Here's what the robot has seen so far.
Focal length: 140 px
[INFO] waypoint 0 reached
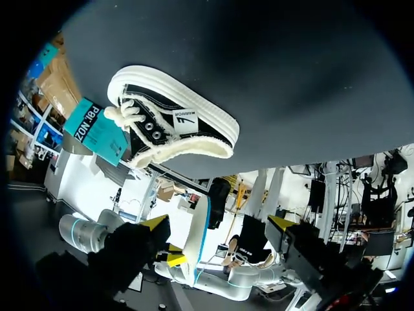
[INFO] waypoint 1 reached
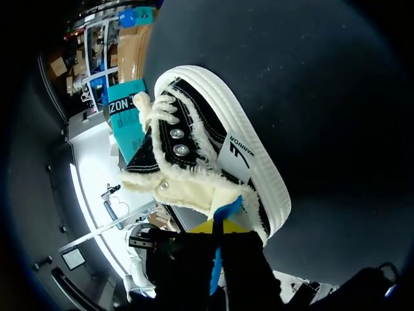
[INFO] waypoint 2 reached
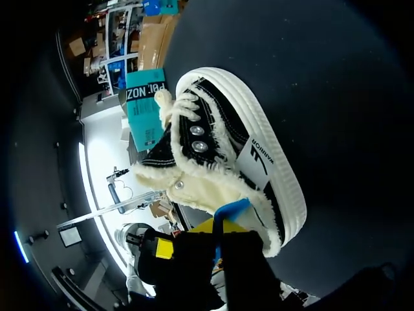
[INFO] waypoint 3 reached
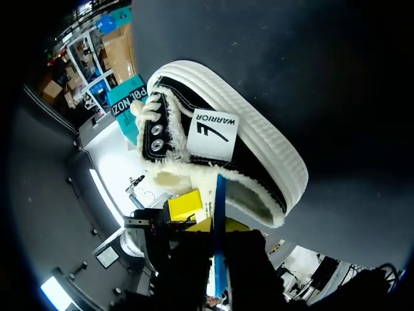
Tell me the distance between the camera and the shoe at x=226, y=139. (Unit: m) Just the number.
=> 0.10
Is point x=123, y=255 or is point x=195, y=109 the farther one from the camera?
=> point x=123, y=255
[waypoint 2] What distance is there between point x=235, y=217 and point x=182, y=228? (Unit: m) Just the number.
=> 1.44
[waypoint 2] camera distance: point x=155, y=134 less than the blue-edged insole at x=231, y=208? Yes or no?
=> no
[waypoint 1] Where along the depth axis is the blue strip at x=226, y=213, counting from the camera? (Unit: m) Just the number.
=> 0.10
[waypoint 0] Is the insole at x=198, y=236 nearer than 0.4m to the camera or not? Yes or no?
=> yes
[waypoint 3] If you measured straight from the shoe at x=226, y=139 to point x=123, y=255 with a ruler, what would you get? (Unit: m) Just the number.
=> 3.71
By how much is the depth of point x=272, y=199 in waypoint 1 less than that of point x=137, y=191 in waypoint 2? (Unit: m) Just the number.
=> 2.37
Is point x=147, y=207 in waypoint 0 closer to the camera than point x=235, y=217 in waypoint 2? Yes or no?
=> no
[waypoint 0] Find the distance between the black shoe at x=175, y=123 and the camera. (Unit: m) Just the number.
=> 0.17
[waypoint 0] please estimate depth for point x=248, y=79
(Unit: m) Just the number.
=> 0.13
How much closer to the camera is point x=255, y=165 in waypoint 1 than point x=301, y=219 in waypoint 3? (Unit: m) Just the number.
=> 0.03
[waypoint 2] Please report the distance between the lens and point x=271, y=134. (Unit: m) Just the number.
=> 0.12
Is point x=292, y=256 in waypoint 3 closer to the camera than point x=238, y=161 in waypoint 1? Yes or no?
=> no
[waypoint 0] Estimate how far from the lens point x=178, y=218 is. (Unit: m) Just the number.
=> 3.11
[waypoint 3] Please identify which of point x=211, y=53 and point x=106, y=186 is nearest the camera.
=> point x=211, y=53
